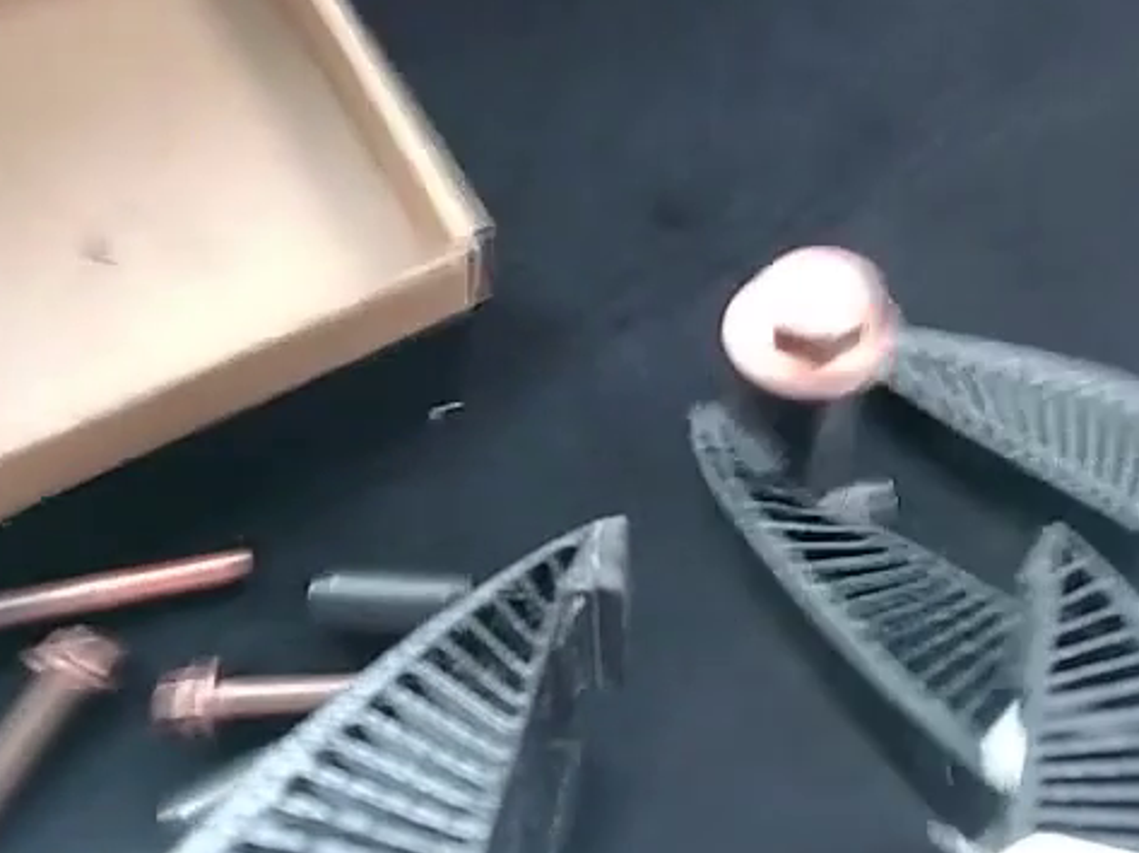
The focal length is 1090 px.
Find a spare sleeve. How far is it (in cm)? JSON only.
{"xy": [384, 598], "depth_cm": 27.8}
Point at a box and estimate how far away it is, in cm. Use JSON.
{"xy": [229, 360], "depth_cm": 25.4}
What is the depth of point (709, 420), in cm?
31.9
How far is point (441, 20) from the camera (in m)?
0.346
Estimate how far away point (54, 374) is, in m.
0.276
